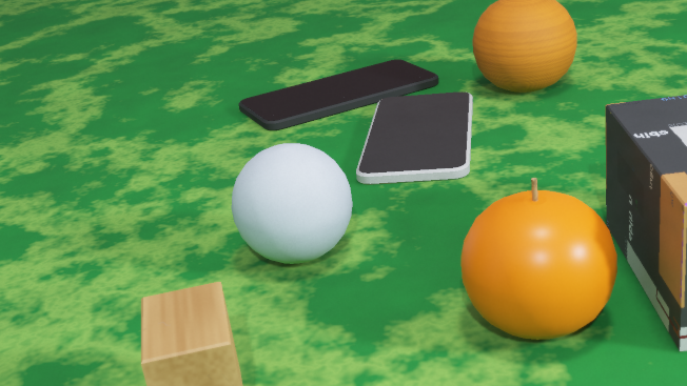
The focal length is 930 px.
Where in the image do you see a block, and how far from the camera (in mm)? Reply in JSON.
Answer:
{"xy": [193, 371], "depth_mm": 361}

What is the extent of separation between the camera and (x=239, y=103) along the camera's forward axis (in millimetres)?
766

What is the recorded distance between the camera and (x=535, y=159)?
604mm

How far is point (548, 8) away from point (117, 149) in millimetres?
342

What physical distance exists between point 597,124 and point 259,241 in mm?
280

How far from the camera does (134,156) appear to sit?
706mm

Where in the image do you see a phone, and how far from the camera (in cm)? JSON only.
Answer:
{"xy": [336, 94], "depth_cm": 75.4}

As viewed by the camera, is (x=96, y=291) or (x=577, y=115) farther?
(x=577, y=115)

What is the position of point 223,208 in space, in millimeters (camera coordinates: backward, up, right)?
(-596, -10, -76)

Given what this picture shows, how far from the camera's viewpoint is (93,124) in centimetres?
78.9

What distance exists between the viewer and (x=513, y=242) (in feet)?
1.28

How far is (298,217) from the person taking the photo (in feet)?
1.57

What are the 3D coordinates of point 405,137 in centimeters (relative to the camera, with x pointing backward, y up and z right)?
(-64.7, 3.9, 4.3)

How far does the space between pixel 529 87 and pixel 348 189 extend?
258 mm

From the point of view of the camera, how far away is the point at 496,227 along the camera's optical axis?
0.40 metres

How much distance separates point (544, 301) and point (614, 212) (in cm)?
12.1

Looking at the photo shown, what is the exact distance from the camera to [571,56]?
0.70 meters
